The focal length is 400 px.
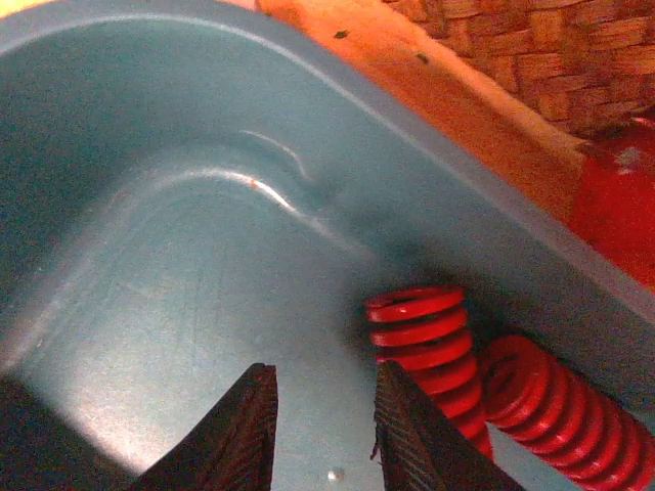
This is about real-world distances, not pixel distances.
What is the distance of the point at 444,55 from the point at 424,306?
0.091m

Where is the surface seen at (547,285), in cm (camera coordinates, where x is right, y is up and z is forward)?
(5.4, -1.0, 9.5)

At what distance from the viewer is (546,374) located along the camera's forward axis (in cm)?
11.6

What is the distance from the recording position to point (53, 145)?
0.088 m

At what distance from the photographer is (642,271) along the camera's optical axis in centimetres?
12.4

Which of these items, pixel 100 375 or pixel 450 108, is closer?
pixel 100 375

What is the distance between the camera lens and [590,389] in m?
0.122

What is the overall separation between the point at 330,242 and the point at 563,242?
0.069 meters

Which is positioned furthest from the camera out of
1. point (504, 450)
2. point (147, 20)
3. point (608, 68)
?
point (504, 450)

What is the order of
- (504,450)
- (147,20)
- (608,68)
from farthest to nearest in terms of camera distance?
(504,450) > (608,68) > (147,20)

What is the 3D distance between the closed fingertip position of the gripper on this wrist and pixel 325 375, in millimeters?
37

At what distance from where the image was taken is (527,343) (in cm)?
12.4

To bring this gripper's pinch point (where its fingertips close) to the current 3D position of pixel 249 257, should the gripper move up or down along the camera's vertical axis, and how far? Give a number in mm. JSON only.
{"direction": "up", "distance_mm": 29}

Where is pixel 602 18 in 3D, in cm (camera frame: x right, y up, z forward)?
(6.9, 5.5, 9.7)

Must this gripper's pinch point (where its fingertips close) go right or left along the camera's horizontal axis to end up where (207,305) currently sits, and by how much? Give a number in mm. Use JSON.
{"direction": "left", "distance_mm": 38}

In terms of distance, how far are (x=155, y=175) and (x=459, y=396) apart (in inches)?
4.31

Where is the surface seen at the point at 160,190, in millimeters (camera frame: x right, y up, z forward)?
(-51, 16, 123)

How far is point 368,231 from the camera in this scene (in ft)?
0.421

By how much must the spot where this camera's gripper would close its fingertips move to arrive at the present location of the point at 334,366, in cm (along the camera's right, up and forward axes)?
(0.2, -0.8, 3.6)

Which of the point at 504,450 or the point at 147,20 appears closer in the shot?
the point at 147,20

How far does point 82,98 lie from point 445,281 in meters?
0.109

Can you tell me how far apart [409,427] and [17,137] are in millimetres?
92

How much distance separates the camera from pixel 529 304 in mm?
108

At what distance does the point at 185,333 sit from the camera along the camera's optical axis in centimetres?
12.5

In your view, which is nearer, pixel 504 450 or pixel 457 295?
pixel 457 295

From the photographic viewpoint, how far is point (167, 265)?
0.408 ft

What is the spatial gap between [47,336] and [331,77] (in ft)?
0.365
